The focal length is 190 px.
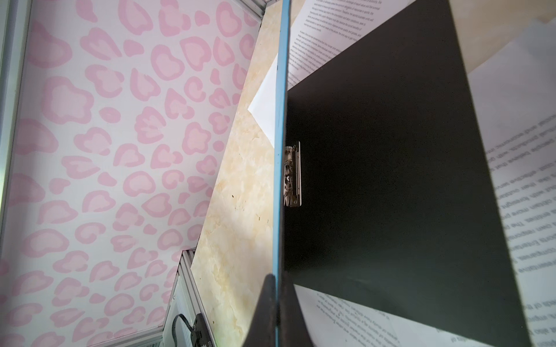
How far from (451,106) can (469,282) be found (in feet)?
0.46

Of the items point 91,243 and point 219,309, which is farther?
point 91,243

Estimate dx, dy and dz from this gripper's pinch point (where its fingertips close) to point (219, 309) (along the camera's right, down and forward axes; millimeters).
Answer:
(-124, 227, 331)

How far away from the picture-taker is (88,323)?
556 mm

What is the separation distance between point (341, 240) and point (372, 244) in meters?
0.04

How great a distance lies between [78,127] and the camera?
1.391ft

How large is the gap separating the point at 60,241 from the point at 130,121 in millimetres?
319

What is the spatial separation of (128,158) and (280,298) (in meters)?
0.56

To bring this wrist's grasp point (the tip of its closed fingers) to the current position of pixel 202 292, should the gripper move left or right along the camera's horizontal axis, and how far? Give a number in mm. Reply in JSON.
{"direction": "left", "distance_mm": 187}

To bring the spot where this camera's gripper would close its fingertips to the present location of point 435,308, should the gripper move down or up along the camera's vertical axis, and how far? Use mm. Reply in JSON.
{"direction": "down", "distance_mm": 57}

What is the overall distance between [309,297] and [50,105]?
58.7cm

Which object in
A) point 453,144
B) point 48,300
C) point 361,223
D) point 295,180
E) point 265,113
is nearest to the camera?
point 453,144

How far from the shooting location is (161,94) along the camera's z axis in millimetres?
488

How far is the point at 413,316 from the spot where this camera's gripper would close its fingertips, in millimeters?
165

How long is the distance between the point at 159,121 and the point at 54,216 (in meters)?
0.31

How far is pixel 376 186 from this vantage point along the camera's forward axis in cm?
21.4

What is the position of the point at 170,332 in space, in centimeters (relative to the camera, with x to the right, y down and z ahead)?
(-34.1, 47.9, 62.5)

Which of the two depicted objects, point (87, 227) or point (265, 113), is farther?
point (87, 227)

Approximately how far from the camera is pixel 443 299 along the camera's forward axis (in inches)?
6.41

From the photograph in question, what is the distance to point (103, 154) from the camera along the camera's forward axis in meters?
0.46

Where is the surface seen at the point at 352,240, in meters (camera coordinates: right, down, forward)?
(0.087, 0.071, 0.225)

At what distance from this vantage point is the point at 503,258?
0.14 metres

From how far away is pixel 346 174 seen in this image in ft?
0.79

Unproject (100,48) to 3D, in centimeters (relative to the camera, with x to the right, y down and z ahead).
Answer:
(-36.6, -24.6, 40.5)

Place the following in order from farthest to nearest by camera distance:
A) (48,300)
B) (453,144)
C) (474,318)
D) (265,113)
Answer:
(48,300) → (265,113) → (453,144) → (474,318)

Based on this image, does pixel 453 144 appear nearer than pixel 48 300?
Yes

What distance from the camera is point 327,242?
0.811 feet
